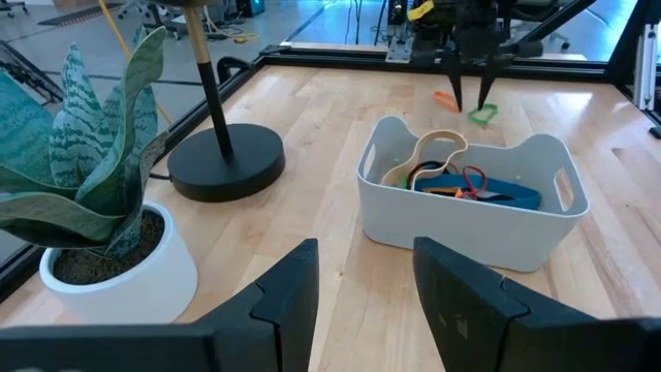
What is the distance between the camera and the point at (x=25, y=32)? 376.6 cm
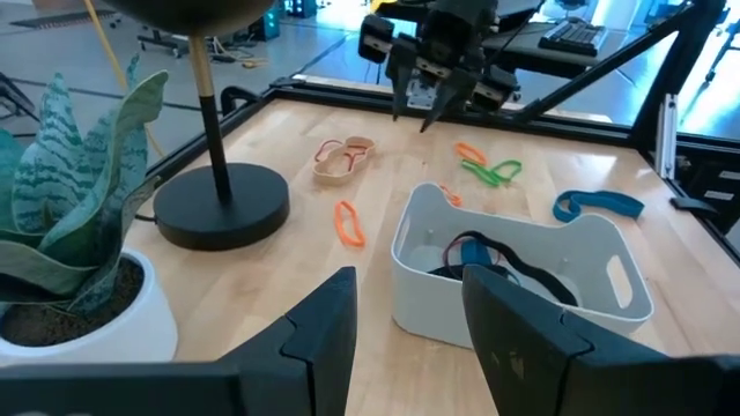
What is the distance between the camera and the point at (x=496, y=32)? 117.3 cm
